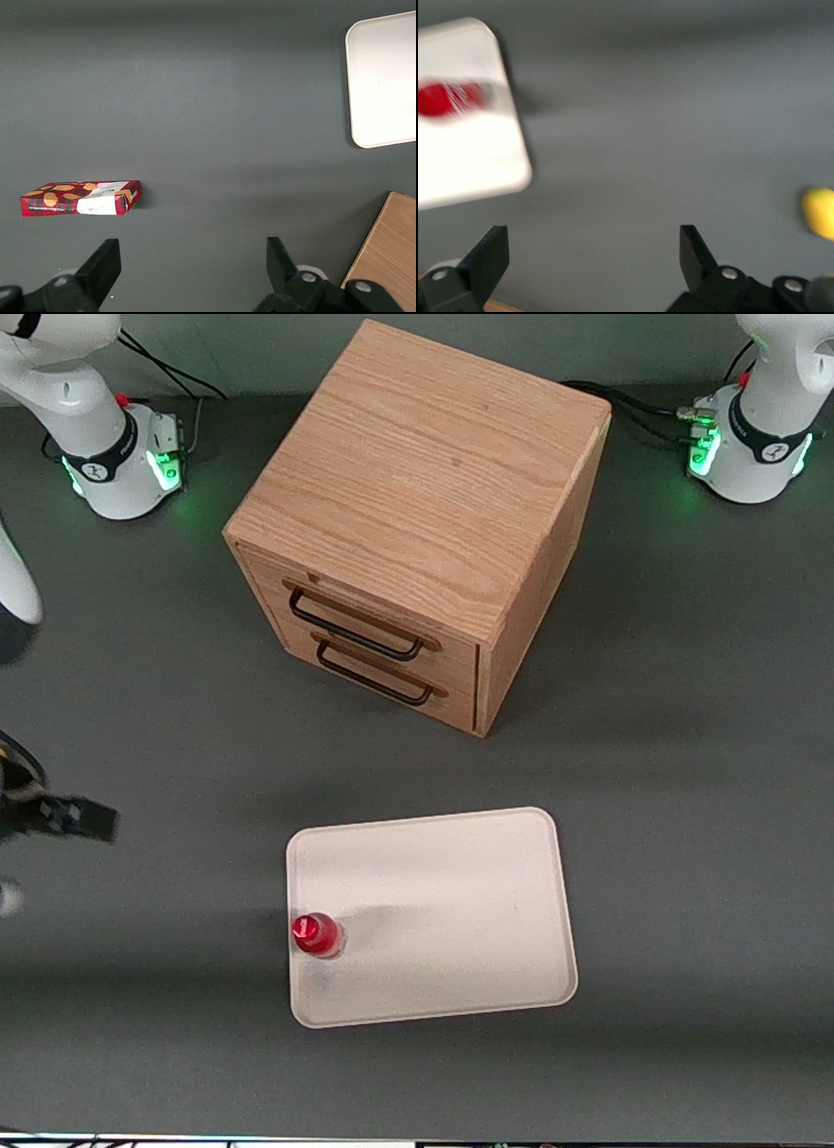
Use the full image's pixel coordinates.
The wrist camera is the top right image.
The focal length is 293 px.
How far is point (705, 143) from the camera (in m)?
0.452
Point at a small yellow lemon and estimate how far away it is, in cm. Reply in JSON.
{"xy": [825, 214], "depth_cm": 42.1}
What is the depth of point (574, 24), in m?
0.434
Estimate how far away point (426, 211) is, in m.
0.498
